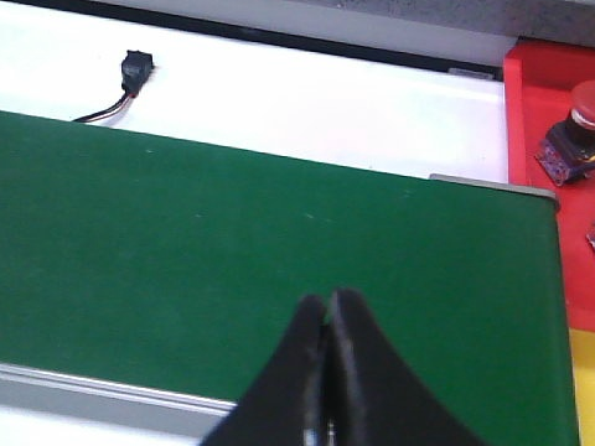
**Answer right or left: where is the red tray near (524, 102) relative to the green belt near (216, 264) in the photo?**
right

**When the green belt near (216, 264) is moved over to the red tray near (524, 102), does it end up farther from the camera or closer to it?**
farther

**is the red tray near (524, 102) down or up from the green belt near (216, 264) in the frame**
up

